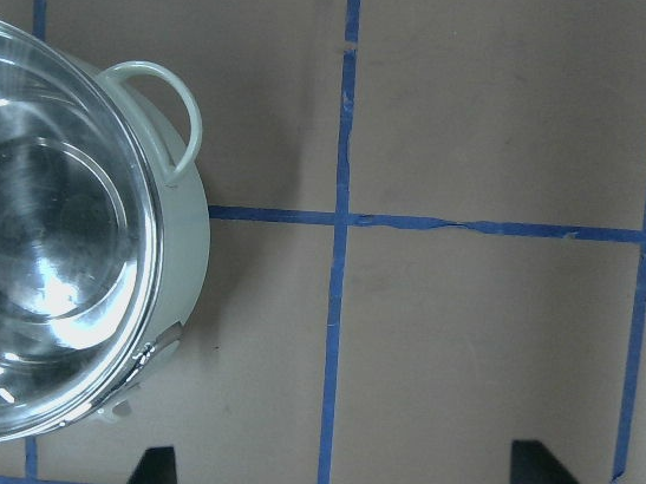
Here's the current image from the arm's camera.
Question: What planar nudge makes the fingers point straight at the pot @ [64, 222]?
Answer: 0.184 meters left and 0.062 meters up.

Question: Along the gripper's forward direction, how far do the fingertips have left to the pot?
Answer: 0.244 meters.

